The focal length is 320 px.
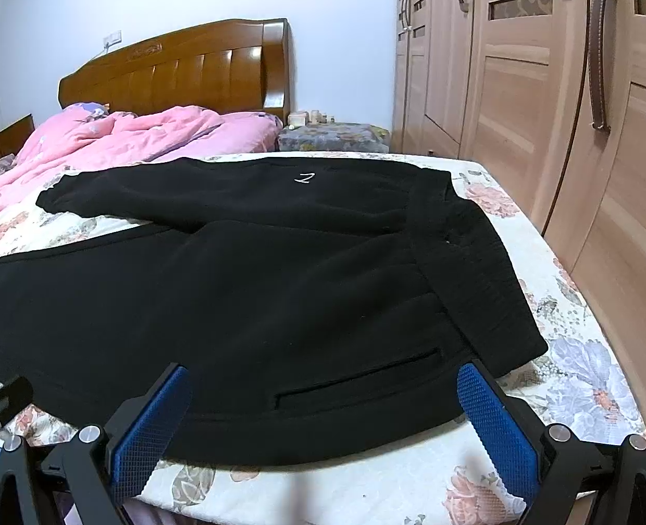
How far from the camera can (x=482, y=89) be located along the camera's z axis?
531 millimetres

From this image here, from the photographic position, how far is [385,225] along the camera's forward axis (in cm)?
33.6

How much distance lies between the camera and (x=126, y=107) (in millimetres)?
1589

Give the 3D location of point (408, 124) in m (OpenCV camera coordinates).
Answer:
(0.378, -0.616, 1.297)

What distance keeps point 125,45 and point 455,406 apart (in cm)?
251.1

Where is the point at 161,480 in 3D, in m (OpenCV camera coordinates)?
(-0.105, 0.139, 0.152)

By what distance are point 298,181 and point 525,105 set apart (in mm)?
376

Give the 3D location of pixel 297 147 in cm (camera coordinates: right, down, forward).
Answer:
(-13.1, -58.2, 155.1)

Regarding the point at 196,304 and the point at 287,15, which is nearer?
the point at 196,304

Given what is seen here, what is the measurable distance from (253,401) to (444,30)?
3.302ft

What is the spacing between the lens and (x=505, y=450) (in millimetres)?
67

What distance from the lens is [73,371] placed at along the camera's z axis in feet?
0.670

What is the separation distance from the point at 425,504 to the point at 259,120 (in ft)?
5.194

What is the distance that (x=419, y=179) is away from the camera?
44.2cm

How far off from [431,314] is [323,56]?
1841 mm

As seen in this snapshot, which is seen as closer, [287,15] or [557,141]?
[557,141]

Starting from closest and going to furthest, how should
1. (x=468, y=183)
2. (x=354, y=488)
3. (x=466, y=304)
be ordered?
(x=354, y=488) → (x=466, y=304) → (x=468, y=183)

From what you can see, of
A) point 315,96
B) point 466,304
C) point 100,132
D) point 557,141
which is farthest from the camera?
point 315,96

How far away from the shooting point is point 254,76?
1536 mm

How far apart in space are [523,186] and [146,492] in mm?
565

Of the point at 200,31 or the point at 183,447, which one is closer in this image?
the point at 183,447

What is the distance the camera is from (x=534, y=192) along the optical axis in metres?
0.377

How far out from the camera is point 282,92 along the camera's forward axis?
5.365ft
